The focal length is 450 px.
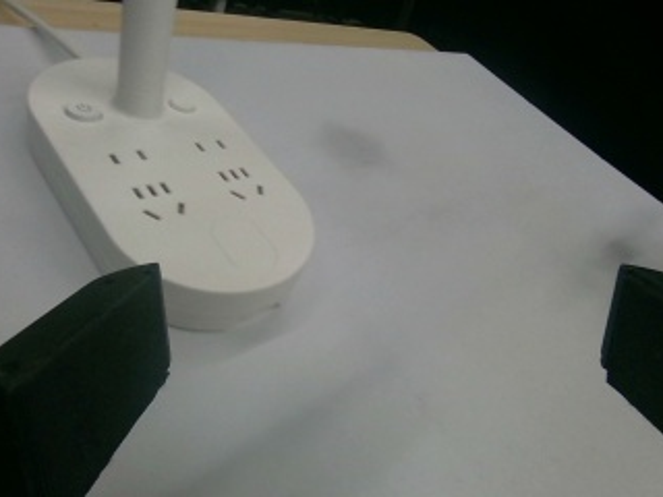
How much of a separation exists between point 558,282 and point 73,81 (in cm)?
34.4

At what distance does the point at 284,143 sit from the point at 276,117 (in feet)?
0.109

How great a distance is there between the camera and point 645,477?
241 mm

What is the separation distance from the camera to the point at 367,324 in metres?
0.243

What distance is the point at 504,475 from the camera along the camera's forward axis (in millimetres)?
211

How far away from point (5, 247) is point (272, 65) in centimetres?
27.5

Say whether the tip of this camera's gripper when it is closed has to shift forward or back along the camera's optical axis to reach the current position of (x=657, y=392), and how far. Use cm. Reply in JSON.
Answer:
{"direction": "back", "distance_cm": 3.9}

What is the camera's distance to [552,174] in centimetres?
47.3

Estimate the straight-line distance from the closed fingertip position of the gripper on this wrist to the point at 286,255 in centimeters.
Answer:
10.0

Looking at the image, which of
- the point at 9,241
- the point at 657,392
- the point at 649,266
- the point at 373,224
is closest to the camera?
the point at 657,392

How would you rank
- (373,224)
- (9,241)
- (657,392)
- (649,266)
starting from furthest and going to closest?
(649,266), (373,224), (9,241), (657,392)

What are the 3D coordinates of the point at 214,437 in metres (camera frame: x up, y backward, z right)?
(-0.074, -0.176, -0.046)

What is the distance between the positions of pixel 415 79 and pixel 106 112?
369 millimetres

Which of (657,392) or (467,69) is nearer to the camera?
(657,392)

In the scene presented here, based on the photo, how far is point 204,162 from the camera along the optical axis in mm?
229

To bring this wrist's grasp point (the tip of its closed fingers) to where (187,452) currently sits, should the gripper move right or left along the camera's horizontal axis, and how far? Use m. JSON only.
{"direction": "left", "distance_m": 0.067}

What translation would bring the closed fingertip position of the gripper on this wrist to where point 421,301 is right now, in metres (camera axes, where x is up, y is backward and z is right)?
(-0.024, -0.157, 0.042)

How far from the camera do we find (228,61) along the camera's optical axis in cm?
37.5

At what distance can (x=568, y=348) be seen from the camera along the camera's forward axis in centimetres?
29.2

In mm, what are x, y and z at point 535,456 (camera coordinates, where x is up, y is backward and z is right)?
(-106, -225, 104)

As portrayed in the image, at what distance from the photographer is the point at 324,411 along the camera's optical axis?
0.200m

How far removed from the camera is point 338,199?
1.006ft

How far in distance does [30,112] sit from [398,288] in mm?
210

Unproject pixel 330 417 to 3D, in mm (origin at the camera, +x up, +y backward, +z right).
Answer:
(-75, -199, 0)

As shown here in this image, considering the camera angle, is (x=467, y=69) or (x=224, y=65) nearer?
(x=224, y=65)

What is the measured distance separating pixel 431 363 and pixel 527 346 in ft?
0.255

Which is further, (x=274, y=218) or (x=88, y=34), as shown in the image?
(x=88, y=34)
